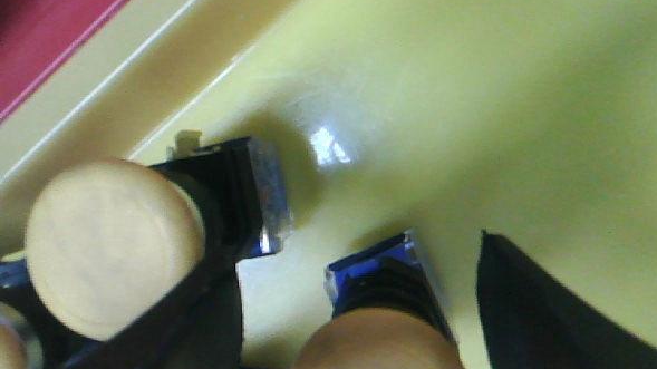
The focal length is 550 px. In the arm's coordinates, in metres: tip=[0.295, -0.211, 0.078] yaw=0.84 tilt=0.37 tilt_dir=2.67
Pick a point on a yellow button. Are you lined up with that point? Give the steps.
Yellow button: at (379, 348)
Going straight down, the gripper lands at: (385, 229)
Offset right in the picture: about 0.003 m
Offset up in the picture: about -0.009 m
Picture right, in the arm's axes = (cos(yaw), sin(yaw)) = (cos(0.84), sin(0.84)) = (0.667, 0.745)
Picture up, in the arm's axes = (-sin(yaw), cos(yaw)) = (-0.745, 0.667)
Move = offset right * picture right + offset up * picture up = 0.003 * (0.667, 0.745) + (-0.009) * (-0.745, 0.667) = (0.009, -0.004) m
New position = tip + move = (0.295, -0.211) + (0.009, -0.004) = (0.304, -0.215) m
Length of the move = sqrt(0.009^2 + (-0.004)^2) = 0.010 m
Lined up (within 0.02 m)? 0.010 < 0.02, so yes
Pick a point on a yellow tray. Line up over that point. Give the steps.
Yellow tray: at (502, 46)
Going straight down, the gripper lands at: (385, 229)
Offset right in the picture: about 0.039 m
Offset up in the picture: about 0.059 m
Picture right, in the arm's axes = (cos(yaw), sin(yaw)) = (cos(0.84), sin(0.84)) = (0.667, 0.745)
Picture up, in the arm's axes = (-sin(yaw), cos(yaw)) = (-0.745, 0.667)
Move = offset right * picture right + offset up * picture up = 0.039 * (0.667, 0.745) + 0.059 * (-0.745, 0.667) = (-0.018, 0.068) m
New position = tip + move = (0.295, -0.211) + (-0.018, 0.068) = (0.277, -0.143) m
Length of the move = sqrt((-0.018)^2 + 0.068^2) = 0.070 m
Lined up already (within 0.02 m)? 0.070 >= 0.02, so no
